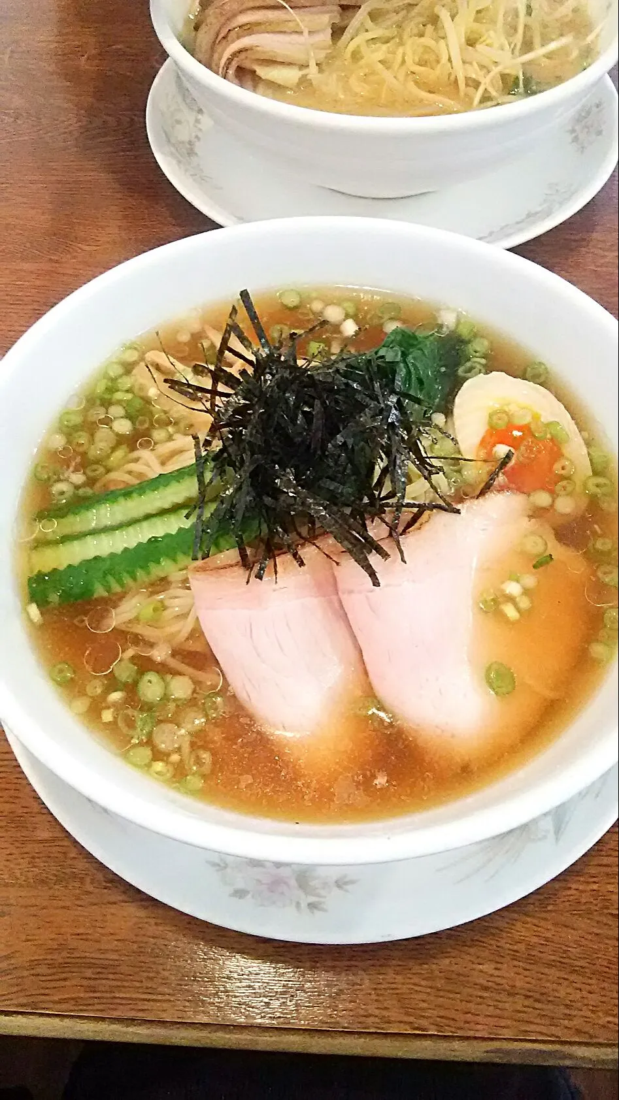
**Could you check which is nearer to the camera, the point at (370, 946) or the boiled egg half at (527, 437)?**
The point at (370, 946).

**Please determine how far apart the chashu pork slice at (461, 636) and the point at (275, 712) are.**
About 0.059 m.

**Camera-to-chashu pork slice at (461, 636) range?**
About 0.370 m.

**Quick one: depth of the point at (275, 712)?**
About 0.371 m.

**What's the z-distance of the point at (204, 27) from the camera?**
About 0.475 m.

